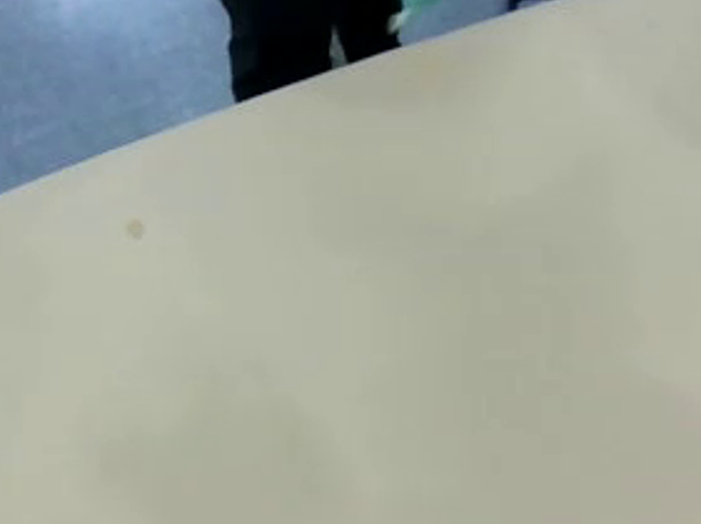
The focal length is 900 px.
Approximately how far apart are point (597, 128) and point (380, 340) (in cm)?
32.9

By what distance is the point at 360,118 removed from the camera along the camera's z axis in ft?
3.004

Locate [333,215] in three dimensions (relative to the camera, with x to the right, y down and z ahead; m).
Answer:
(-0.016, -0.044, 0.860)

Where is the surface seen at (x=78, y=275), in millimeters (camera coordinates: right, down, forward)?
(-256, 12, 831)

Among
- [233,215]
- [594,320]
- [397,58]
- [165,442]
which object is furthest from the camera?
[397,58]

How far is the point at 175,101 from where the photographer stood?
205.8 cm

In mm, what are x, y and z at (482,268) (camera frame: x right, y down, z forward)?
(122, 5, 830)

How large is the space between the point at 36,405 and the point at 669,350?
57.3 centimetres

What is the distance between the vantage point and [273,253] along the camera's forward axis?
2.757ft

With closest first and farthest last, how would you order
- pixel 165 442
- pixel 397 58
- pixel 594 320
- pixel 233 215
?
1. pixel 165 442
2. pixel 594 320
3. pixel 233 215
4. pixel 397 58

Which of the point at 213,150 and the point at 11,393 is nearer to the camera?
the point at 11,393

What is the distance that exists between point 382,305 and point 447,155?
17.8 centimetres

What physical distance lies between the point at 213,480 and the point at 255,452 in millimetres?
42

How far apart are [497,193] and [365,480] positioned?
1.012 ft

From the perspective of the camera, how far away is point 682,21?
987mm

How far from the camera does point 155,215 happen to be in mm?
861

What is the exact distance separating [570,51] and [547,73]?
45 mm

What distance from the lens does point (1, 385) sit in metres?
0.774

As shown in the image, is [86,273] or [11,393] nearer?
[11,393]

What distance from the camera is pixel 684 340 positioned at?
79.4cm

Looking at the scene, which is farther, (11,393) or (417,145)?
(417,145)

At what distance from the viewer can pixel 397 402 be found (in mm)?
767

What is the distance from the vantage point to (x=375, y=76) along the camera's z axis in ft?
3.090
